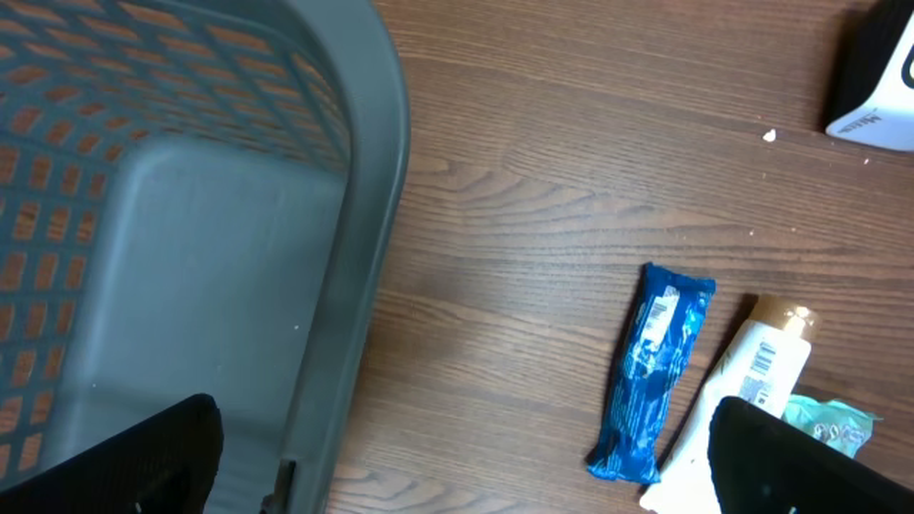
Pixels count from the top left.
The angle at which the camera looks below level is 89 degrees.
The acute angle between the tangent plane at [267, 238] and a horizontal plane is 0 degrees.
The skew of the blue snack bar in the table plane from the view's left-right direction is 72 degrees.
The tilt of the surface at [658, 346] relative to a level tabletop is 9 degrees.
